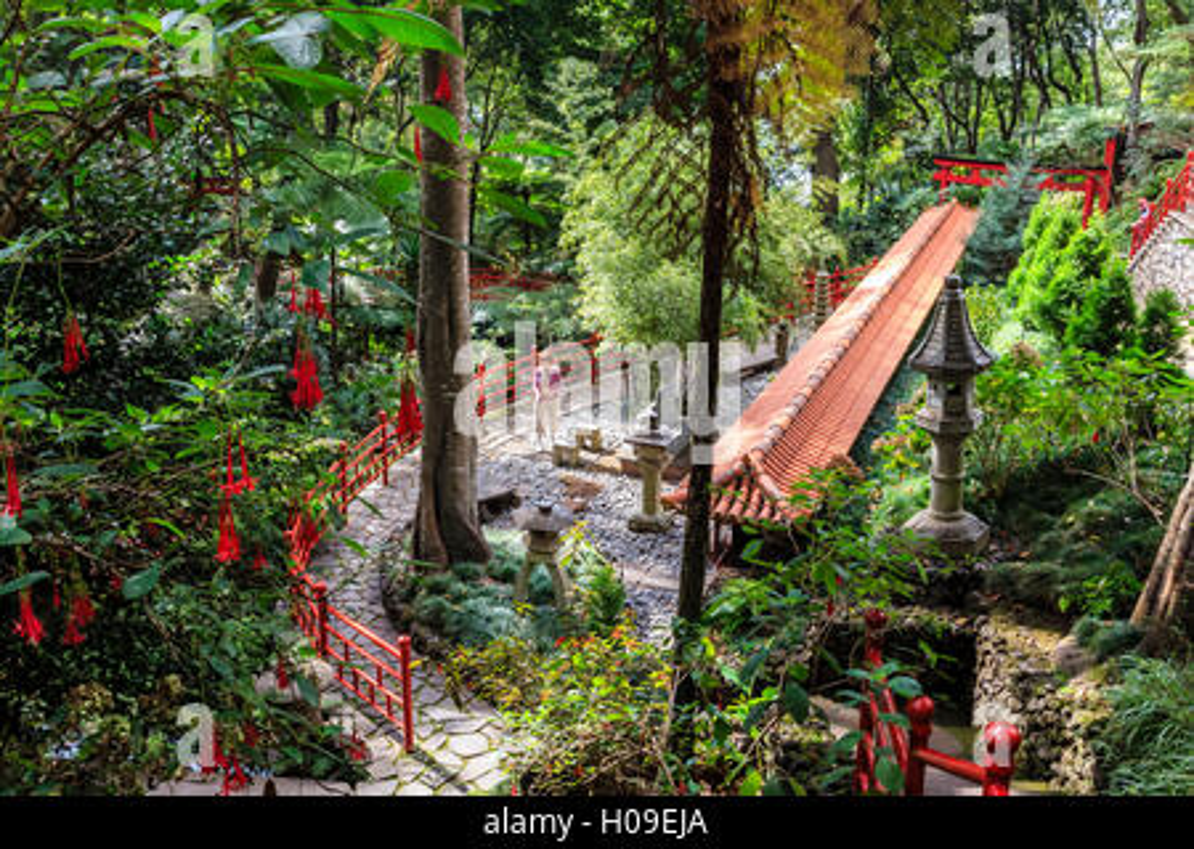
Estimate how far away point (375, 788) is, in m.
5.809
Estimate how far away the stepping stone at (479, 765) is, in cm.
606.2
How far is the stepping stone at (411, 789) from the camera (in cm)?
581.6
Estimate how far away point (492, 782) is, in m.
5.824
